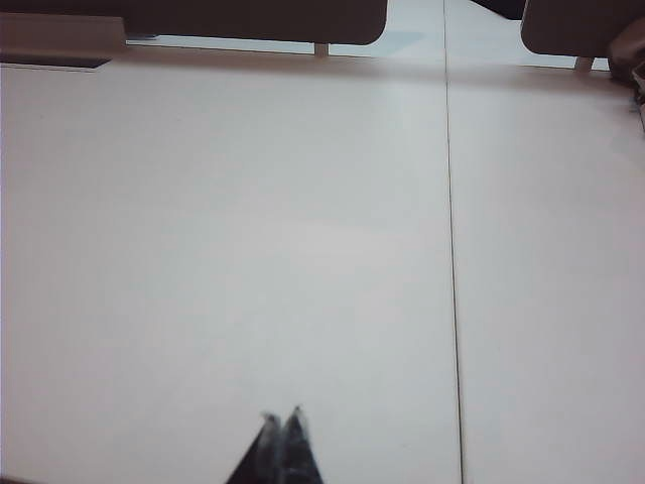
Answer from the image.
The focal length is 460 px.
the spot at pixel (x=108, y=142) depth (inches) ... 19.0
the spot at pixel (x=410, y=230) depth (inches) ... 14.0
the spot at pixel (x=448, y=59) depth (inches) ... 28.7
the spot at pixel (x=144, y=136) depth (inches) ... 19.5
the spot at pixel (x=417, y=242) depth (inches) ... 13.5
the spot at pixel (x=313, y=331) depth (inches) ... 10.7
